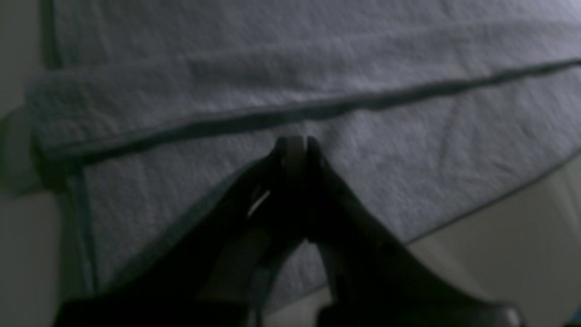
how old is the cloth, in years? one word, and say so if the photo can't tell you unknown
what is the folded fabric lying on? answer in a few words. a pale, smooth surface
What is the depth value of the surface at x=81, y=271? 10.0 cm
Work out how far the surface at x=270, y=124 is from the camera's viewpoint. 13.0 cm
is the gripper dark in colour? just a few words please yes, it looks black
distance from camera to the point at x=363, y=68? 14.9 cm
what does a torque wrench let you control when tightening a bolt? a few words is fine how tightly it's turned
